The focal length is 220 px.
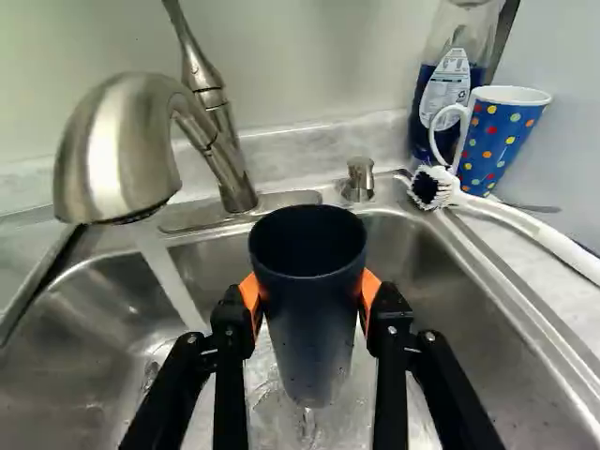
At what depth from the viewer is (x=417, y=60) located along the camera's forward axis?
0.359 metres

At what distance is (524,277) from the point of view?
0.249m

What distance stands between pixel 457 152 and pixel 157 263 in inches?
15.84

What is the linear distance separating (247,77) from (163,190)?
0.320m

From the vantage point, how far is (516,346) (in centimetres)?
21.5

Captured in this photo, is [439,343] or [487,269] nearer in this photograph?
[439,343]

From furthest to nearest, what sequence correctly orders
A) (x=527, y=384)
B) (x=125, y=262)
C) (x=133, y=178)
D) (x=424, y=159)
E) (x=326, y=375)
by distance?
1. (x=424, y=159)
2. (x=125, y=262)
3. (x=527, y=384)
4. (x=326, y=375)
5. (x=133, y=178)

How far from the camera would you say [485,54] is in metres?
0.291

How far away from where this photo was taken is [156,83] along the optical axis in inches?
4.88

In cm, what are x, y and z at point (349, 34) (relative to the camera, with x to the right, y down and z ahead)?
(5.9, -29.2, 32.2)

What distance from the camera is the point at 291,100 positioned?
0.367m

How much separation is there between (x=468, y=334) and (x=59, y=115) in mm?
639

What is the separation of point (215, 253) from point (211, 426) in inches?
9.06

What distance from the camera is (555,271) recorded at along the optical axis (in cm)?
25.0

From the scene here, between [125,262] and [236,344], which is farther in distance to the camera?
[125,262]

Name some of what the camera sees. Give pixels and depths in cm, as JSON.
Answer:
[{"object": "dotted mug", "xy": [502, 141], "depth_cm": 28.2}, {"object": "pale label", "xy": [444, 85], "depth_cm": 32.2}]

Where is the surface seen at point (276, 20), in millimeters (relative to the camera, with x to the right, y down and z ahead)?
(-44, -290, 298)

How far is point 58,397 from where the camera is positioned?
0.260 metres
